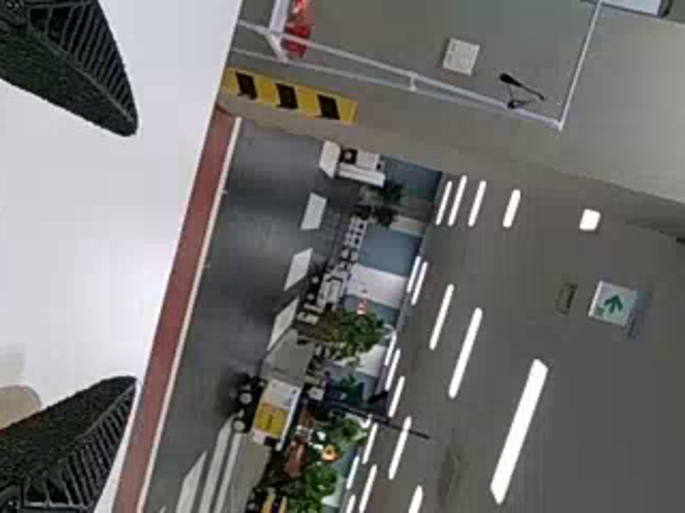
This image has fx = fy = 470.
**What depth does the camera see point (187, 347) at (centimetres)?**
Roughly 331.9 cm from the viewpoint.

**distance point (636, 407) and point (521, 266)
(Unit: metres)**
Around 2.700 m.

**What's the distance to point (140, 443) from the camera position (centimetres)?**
Somewhere near 293.1 cm.

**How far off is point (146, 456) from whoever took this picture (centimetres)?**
About 306.6 cm from the camera.

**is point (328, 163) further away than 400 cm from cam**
Yes.

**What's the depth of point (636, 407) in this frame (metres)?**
2.634 m.

